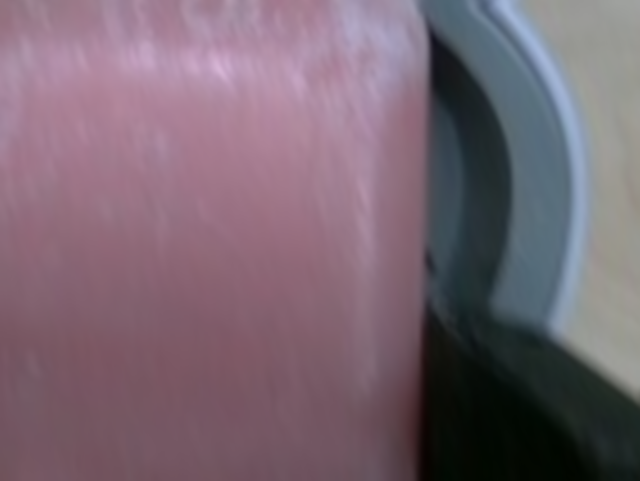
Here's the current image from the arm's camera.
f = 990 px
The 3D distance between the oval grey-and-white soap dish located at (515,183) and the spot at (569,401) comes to 0.05 m.
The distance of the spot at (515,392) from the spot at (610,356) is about 0.09 m.
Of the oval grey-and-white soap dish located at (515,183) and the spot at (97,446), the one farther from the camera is the oval grey-and-white soap dish located at (515,183).
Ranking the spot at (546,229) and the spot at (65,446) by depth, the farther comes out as the spot at (546,229).
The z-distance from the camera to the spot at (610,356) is 0.17 m.
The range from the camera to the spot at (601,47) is 0.16 m.
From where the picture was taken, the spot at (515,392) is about 0.09 m away.
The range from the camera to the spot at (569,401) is 0.08 m.
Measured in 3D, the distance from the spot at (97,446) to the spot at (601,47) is 0.11 m.
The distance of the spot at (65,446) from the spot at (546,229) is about 0.08 m.
